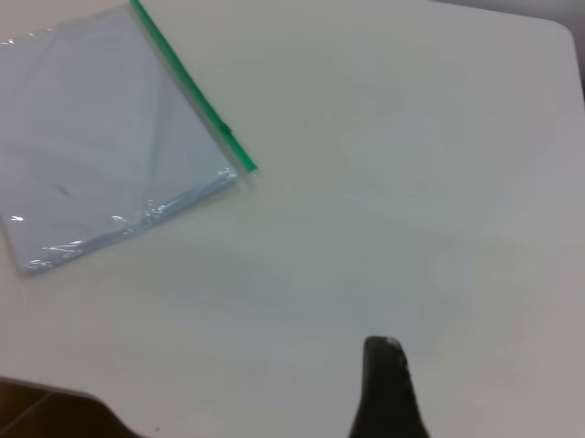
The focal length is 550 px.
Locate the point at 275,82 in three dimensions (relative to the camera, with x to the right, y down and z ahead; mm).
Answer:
(-14, -162, 638)

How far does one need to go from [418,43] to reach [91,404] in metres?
0.536

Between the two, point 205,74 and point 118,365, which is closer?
point 118,365

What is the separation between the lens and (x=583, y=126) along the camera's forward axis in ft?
2.043

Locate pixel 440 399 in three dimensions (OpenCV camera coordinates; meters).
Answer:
(0.126, 0.145, 0.461)

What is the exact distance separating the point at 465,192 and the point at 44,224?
41.5 cm

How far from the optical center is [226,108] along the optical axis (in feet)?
2.018

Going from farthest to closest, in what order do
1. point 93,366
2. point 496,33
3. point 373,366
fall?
point 496,33 → point 93,366 → point 373,366

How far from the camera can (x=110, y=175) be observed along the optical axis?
22.13 inches

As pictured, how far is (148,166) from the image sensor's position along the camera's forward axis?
570 mm

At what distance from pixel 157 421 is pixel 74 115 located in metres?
0.339

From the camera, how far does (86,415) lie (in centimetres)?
45.5

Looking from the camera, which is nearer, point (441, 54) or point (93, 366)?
point (93, 366)

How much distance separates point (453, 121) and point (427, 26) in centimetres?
15.6

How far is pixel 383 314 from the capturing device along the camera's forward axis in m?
0.497

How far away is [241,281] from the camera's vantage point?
20.01 inches

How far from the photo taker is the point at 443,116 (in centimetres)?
62.2

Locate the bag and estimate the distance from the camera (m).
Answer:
[101,146], 0.581 m
